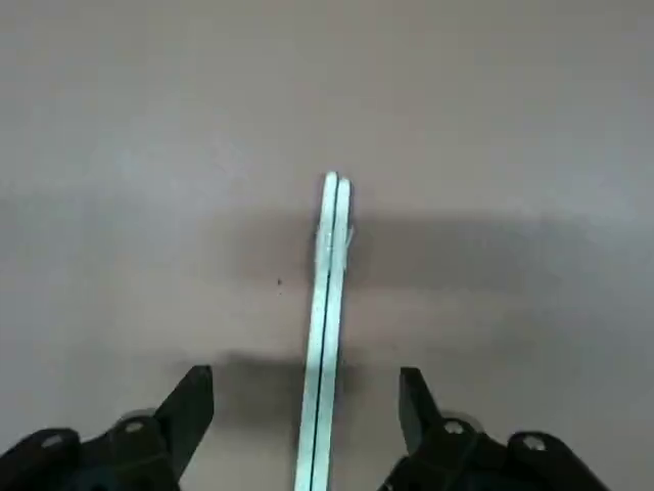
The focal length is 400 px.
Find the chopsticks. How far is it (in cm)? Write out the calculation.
Position in the image: (328, 307)
Endpoints: (309, 330), (339, 333)
Size in pixels = sqrt((339 - 309)^2 + (333 - 330)^2) = 30 px
Actual size ≈ 1.3 cm
Depth = focal length * actual size / size in pixels = 400 * 1.3 / 30 = 17.3 cm
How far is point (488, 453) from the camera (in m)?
0.10
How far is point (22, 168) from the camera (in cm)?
16.1
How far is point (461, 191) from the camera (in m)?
0.17
